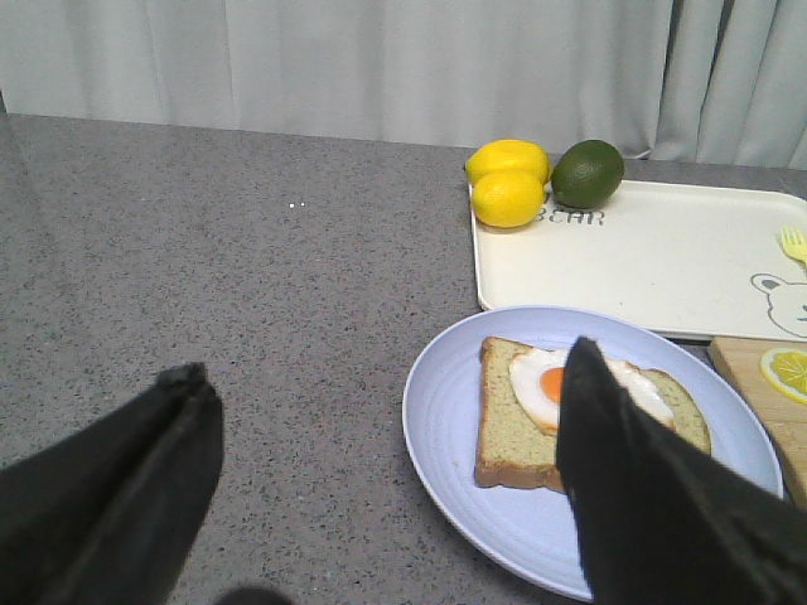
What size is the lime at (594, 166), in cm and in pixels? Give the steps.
Real size: about 7.7 cm
Opposite edges: (559, 202), (614, 147)
Size in pixels = sqrt((614 - 559)^2 + (202 - 147)^2) = 78 px
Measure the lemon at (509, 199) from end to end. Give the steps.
Real size: about 7.0 cm
Opposite edges: (472, 199), (544, 199)
Size in pixels = 544 - 472 = 72 px
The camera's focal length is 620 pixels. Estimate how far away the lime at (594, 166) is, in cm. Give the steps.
Distance = focal length * real size / size in pixels = 620 * 7.7 / 78 = 61.2 cm
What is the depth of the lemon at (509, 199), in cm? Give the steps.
Distance = focal length * real size / size in pixels = 620 * 7.0 / 72 = 60.3 cm
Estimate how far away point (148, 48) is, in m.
0.727
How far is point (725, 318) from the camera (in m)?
0.520
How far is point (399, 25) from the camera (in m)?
0.705
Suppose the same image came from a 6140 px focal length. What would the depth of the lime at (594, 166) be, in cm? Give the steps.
Distance = focal length * real size / size in pixels = 6140 * 7.7 / 78 = 606.1 cm
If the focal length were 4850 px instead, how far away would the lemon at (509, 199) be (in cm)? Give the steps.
Distance = focal length * real size / size in pixels = 4850 * 7.0 / 72 = 471.5 cm
